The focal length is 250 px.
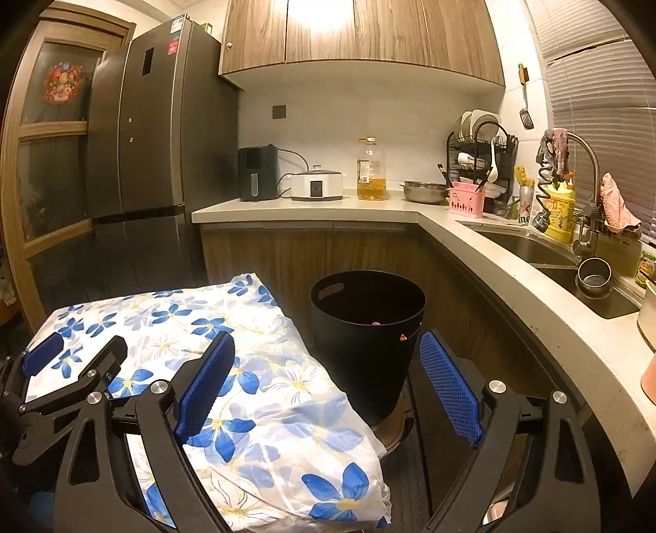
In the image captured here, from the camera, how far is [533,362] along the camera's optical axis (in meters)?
0.267

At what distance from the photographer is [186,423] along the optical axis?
2.54 inches

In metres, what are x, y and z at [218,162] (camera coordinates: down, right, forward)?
(-0.572, -0.581, 1.194)

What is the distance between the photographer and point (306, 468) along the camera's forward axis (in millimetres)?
225

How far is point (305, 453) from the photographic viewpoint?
24.3 cm

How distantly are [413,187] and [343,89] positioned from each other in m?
0.738

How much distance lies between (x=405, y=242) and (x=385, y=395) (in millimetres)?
679

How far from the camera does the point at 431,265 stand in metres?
0.832

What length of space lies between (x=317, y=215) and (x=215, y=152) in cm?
70.5

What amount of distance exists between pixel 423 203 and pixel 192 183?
44.89 inches

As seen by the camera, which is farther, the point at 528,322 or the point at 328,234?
the point at 328,234

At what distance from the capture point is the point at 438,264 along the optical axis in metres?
0.760

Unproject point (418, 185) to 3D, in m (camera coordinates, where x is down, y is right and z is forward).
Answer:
(-0.432, 0.478, 1.210)

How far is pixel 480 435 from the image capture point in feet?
0.188

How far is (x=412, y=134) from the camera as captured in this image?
1.312 m

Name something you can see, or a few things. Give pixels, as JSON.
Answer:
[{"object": "black bin", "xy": [366, 323]}]

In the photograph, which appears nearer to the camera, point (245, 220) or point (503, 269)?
point (503, 269)

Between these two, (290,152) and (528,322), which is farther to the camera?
(290,152)
